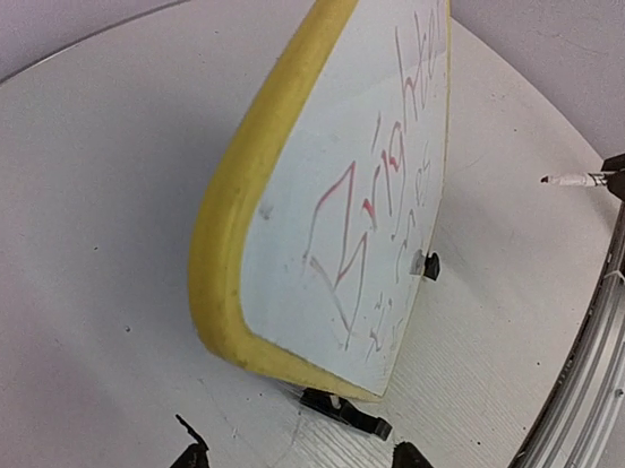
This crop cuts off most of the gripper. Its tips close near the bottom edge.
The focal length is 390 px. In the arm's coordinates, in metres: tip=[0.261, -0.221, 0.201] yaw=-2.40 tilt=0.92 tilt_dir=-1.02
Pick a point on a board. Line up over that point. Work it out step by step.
Board: pixel (317, 217)
Spot straight below the gripper: (245, 443)
Offset right in the image ~ -0.010 m (as if seen from straight overhead; perspective puts the point's pixel right of the landing spot)
Offset up in the image ~ 0.043 m
Image right, in the arm's axes = (cos(yaw), sin(yaw)) = (cos(-2.40), sin(-2.40)) = (-0.737, -0.675)
Image up, in the arm's axes = (-sin(yaw), cos(yaw)) = (0.675, -0.737)
Move = offset right * image right + offset up * image up = -0.010 * (-0.737, -0.675) + 0.043 * (0.675, -0.737) = (0.036, -0.025) m
Target = tip + move = (0.261, -0.221) + (0.036, -0.025) = (0.297, -0.246) m
Distance to move = sqrt(0.036**2 + (-0.025)**2) = 0.044 m
Already lined up (within 0.02 m)? 0.044 >= 0.02, so no
